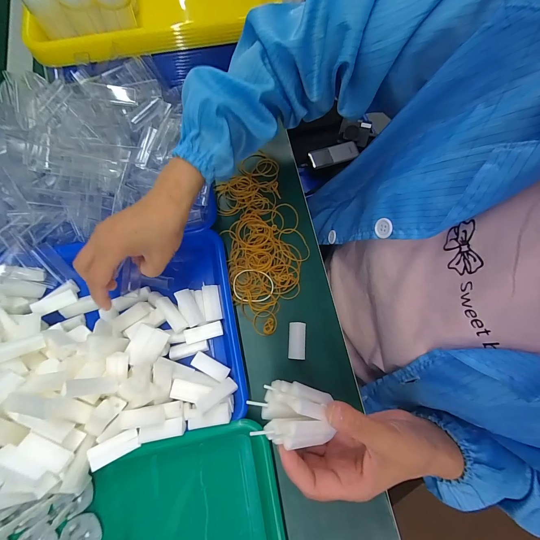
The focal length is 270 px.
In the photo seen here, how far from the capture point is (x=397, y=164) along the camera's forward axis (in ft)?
0.89

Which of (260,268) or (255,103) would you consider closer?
(255,103)

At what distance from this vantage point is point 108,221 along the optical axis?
0.887 feet

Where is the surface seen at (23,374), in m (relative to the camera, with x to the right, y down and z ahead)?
(-0.250, 0.106, 0.274)

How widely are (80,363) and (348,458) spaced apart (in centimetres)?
28.4

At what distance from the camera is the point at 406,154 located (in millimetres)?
265

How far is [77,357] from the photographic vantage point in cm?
29.2

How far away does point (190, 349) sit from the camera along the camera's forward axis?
1.070 feet

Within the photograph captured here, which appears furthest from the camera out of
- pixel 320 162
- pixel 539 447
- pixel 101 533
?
pixel 320 162

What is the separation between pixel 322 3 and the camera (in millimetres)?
243

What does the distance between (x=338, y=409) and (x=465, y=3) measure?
310 mm

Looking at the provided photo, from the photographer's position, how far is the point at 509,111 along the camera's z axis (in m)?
0.18

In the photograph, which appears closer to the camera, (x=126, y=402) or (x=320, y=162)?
(x=126, y=402)

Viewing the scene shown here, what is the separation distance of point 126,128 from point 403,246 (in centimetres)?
35.8

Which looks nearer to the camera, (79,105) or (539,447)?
(539,447)

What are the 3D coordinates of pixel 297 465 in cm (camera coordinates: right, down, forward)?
(2.1, 15.3, 21.1)

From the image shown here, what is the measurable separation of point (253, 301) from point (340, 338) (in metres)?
0.13

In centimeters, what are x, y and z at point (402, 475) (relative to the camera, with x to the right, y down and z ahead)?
(10.8, 16.8, 22.2)

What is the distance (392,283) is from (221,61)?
388mm

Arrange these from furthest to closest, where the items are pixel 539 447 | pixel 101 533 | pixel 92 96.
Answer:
pixel 92 96, pixel 101 533, pixel 539 447

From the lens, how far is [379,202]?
0.908 ft

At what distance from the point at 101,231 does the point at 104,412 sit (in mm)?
177

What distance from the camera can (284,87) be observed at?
26.8 centimetres
